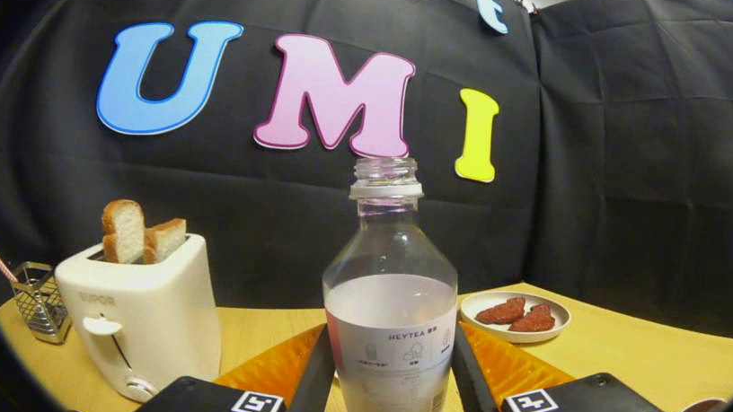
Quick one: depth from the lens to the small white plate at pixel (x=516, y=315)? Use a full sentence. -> The picture puts the small white plate at pixel (x=516, y=315) at a depth of 43.4 cm.
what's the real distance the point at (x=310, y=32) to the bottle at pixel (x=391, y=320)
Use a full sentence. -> The Euclidean distance from the point at (x=310, y=32) to the bottle at pixel (x=391, y=320) measures 67.3 cm.
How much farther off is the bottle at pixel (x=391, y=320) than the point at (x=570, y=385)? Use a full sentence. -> From the camera, the bottle at pixel (x=391, y=320) is more distant than the point at (x=570, y=385) by 4.3 cm.
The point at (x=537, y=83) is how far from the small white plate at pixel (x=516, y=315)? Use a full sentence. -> As the crow flies, the small white plate at pixel (x=516, y=315) to the point at (x=537, y=83) is 103.4 cm.
